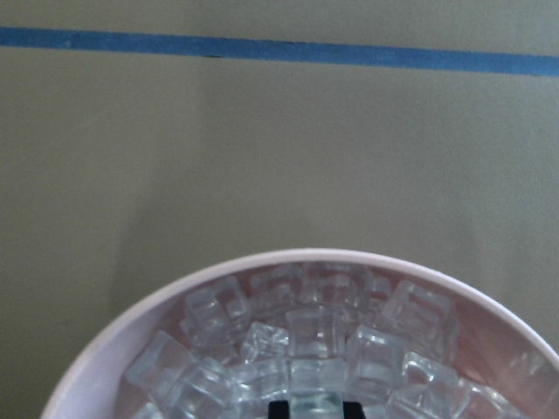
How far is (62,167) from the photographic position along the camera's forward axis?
220mm

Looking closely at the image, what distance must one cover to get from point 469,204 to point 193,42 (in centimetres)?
17.2

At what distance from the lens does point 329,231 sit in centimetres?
22.2

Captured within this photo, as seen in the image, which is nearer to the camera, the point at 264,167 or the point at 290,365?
the point at 290,365

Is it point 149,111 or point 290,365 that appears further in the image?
point 149,111

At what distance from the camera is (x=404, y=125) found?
8.50 inches

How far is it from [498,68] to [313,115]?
3.95 inches

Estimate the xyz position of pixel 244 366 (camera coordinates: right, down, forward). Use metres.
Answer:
(-0.015, 0.069, 0.175)

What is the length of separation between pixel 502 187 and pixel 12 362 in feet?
0.960

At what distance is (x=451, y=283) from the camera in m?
0.125

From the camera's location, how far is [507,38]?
8.29 inches

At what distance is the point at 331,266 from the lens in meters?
0.171

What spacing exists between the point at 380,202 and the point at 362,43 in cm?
8.5

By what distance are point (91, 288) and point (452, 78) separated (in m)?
0.228

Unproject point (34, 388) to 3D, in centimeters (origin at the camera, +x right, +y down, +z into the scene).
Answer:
(-14.3, 10.5, 23.3)

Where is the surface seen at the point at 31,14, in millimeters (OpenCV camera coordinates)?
(-132, -103, 212)

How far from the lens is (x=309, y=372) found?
0.168 metres

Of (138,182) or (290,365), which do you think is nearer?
(290,365)

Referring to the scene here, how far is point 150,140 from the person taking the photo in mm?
218

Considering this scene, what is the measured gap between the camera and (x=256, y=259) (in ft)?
0.410

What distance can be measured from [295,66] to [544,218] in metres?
0.158
